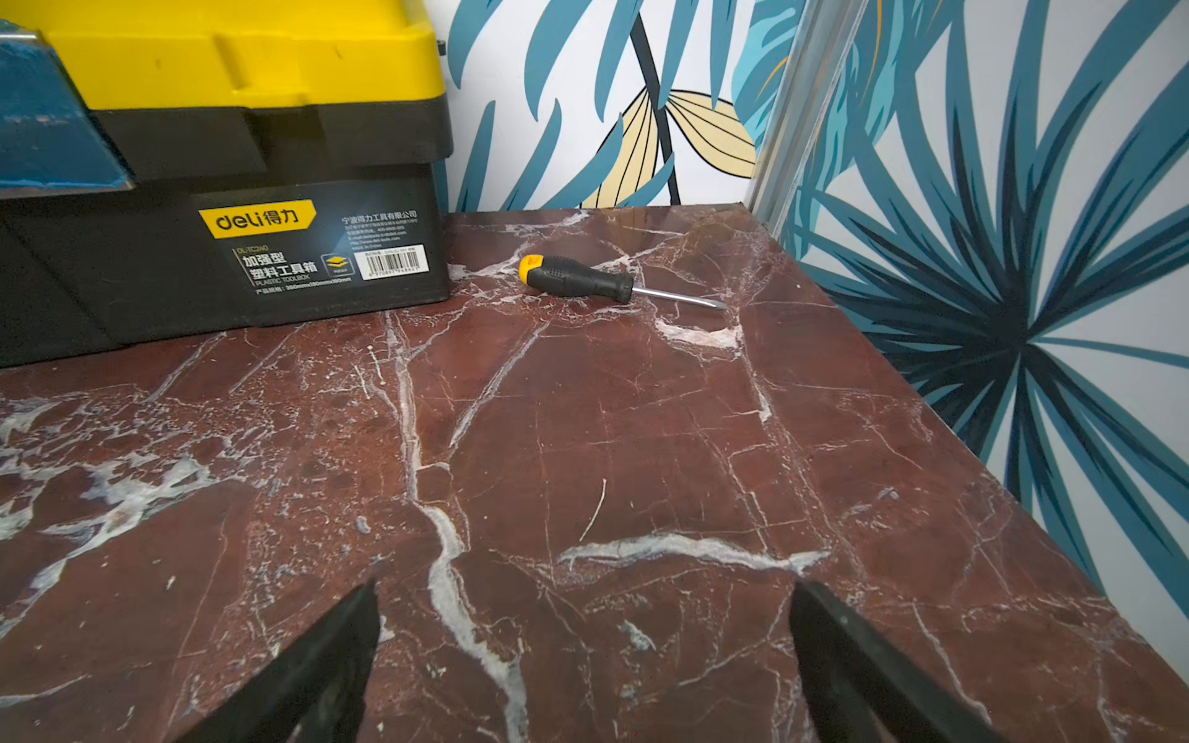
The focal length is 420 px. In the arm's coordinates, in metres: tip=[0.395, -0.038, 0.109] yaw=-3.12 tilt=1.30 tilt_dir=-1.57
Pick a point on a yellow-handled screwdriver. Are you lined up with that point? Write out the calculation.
Yellow-handled screwdriver: pixel (555, 274)
Where the gripper would land if lowered straight down: (570, 705)
Offset right in the picture ≈ -0.020 m
Offset up in the picture ≈ 0.238 m
Picture right, in the arm's axes = (cos(yaw), sin(yaw)) = (cos(-3.12), sin(-3.12)) = (-1.000, -0.022)
Picture up, in the arm's axes = (-sin(yaw), cos(yaw)) = (0.022, -1.000)
Move = offset right · picture right + offset up · picture up = -0.020 · (-1.000, -0.022) + 0.238 · (0.022, -1.000) = (0.025, -0.238) m
Goal = tip + move = (0.395, -0.038) + (0.025, -0.238) = (0.420, -0.276) m
Distance to move = √(0.025² + (-0.238)²) = 0.239 m
Lined up (within 0.02 m)? 0.239 ≥ 0.02, so no
